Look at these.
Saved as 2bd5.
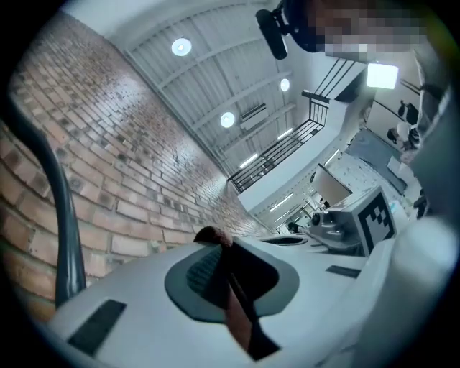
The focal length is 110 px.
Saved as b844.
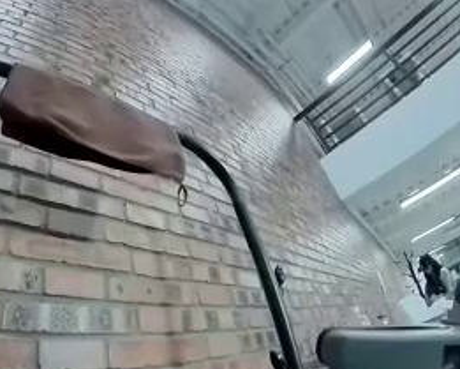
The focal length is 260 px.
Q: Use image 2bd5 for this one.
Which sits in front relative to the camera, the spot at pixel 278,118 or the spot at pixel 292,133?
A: Comparing how far the spot at pixel 278,118 and the spot at pixel 292,133 are from the camera, the nearer is the spot at pixel 292,133.
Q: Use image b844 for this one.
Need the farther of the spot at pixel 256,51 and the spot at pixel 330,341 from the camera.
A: Between the spot at pixel 256,51 and the spot at pixel 330,341, the greater distance from the camera belongs to the spot at pixel 256,51.
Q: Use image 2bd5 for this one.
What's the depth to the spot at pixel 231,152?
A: The estimated depth of the spot at pixel 231,152 from the camera is 5.68 m.
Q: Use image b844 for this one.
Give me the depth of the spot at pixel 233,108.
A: The distance from the camera to the spot at pixel 233,108 is 1.87 m.
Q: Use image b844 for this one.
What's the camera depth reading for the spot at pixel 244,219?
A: Along the camera's viewing axis, the spot at pixel 244,219 is 0.50 m out.
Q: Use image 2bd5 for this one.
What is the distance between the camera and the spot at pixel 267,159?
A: The spot at pixel 267,159 appears at a camera distance of 4.01 m.
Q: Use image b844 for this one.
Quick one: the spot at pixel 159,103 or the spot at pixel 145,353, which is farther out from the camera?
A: Of the pair the spot at pixel 145,353 and the spot at pixel 159,103, the one farther out is the spot at pixel 159,103.
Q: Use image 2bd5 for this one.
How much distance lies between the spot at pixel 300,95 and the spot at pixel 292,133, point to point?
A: Measured in 3D, the distance from the spot at pixel 300,95 to the spot at pixel 292,133 is 2.42 m.
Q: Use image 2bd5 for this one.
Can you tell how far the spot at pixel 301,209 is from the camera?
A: The camera sees the spot at pixel 301,209 at a depth of 6.20 m.
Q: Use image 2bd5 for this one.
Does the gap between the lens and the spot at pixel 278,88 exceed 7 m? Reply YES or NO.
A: NO
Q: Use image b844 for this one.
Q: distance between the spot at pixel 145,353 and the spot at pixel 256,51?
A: Measured in 3D, the distance from the spot at pixel 145,353 to the spot at pixel 256,51 is 5.75 m.
